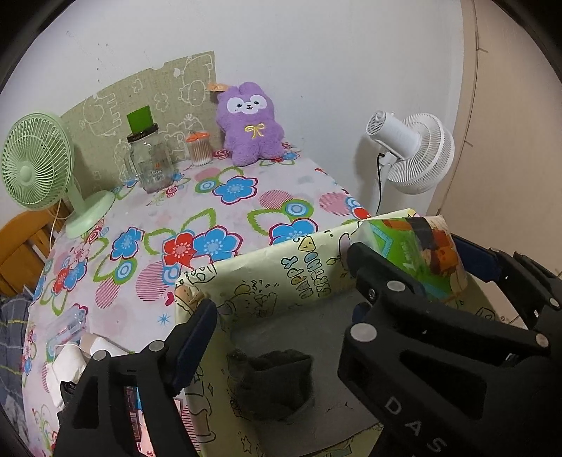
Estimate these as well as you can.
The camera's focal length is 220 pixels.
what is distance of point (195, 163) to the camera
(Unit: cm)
Approx. 47 cm
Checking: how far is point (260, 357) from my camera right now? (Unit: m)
Approx. 0.17 m
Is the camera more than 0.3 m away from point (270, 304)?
No
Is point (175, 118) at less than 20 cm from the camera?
No
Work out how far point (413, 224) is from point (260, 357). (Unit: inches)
Approx. 6 in
